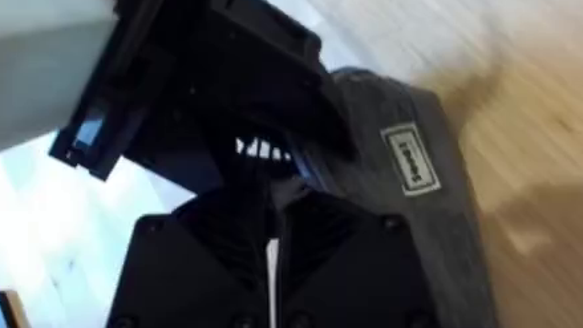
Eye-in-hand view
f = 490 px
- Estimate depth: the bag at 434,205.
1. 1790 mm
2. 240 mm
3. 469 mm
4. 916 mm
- 2
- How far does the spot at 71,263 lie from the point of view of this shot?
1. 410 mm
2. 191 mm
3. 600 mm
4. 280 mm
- 1
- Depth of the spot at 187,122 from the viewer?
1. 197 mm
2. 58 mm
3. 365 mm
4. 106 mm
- 1
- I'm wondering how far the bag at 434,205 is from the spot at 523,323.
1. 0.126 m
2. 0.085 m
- 2
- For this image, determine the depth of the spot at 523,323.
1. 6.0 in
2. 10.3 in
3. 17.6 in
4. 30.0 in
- 2
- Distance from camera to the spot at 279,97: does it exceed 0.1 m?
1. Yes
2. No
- 1
